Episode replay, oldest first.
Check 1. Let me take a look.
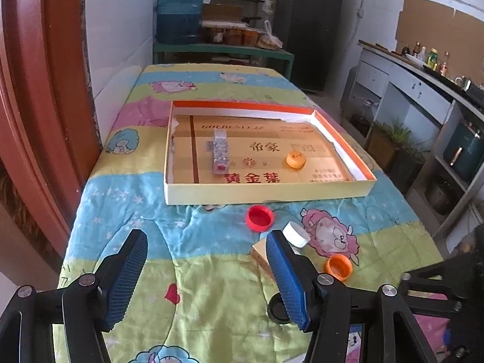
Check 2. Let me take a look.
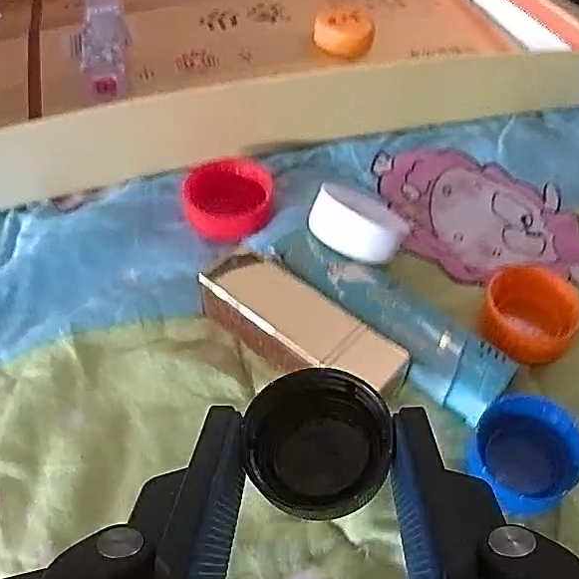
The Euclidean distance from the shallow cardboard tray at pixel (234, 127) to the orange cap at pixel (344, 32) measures 99 millimetres.
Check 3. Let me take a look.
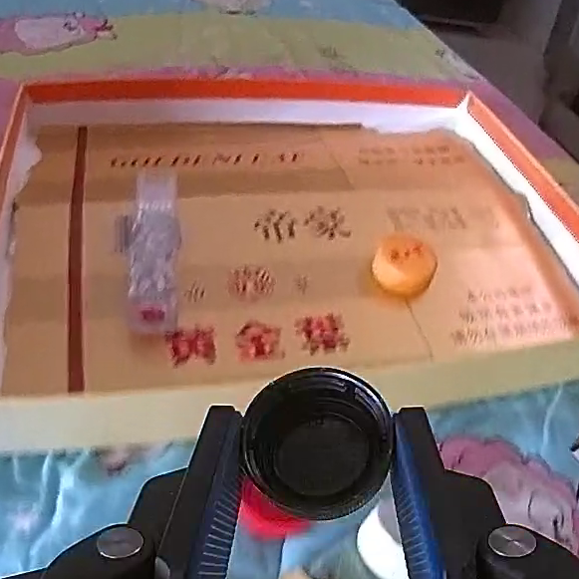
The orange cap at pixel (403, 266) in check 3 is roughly 30 millimetres across.
